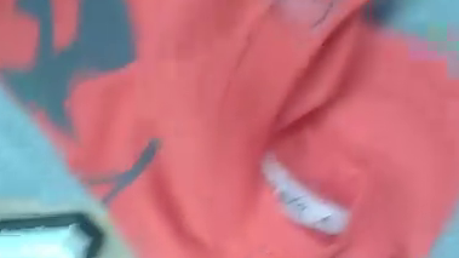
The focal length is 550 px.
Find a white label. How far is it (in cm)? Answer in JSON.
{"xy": [304, 206], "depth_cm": 21.5}
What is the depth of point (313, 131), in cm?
20.0
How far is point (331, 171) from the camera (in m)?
0.21
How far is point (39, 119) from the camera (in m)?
0.20
